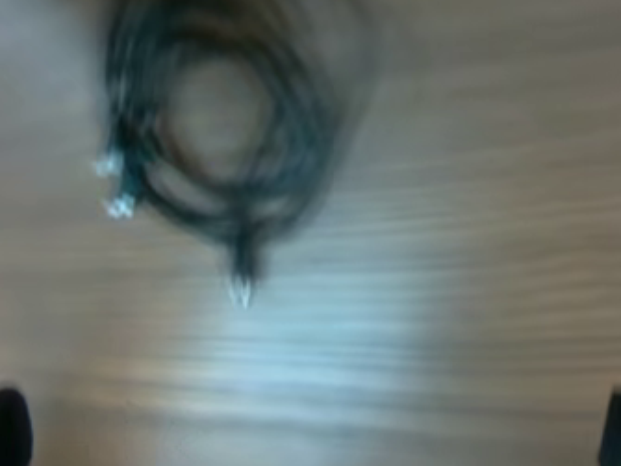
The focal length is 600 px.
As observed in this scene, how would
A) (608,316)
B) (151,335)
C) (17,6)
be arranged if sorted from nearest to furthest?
(608,316)
(17,6)
(151,335)

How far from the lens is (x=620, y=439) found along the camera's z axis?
0.091 meters

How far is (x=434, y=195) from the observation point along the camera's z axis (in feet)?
0.810

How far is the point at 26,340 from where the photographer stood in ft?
1.363

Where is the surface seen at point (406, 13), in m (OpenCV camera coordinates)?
(0.036, -0.082, 0.220)

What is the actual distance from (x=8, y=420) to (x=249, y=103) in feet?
0.642

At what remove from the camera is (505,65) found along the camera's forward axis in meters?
0.214

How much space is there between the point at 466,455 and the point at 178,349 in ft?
0.548

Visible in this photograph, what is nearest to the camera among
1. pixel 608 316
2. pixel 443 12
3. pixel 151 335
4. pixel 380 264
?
pixel 443 12

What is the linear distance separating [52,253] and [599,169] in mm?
303

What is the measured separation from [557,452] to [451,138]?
0.153 m

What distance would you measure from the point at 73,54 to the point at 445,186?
0.193 meters

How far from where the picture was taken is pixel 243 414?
353 mm

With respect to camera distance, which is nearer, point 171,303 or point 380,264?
point 380,264

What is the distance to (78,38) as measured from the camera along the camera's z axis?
29.0cm

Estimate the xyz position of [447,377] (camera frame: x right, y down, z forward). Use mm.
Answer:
(64, 67, 282)

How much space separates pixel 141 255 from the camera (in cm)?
33.3

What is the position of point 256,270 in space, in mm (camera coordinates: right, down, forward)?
(-27, 18, 303)

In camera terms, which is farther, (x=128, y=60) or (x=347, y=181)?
(x=128, y=60)

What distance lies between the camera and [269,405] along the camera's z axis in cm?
34.0

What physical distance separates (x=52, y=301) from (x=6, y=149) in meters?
0.100

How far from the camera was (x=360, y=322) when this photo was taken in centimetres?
29.0

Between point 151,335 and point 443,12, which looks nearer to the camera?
point 443,12
